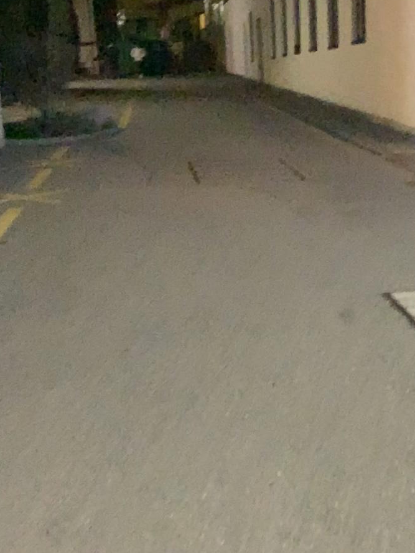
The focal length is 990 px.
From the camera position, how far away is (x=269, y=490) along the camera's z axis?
10.7 ft

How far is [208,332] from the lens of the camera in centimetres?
499

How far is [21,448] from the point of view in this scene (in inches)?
145

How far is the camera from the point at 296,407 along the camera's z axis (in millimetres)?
4009

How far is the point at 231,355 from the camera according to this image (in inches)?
183

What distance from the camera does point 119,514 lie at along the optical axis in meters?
3.12

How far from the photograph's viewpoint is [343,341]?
4784mm

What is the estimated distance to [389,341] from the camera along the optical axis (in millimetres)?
4752
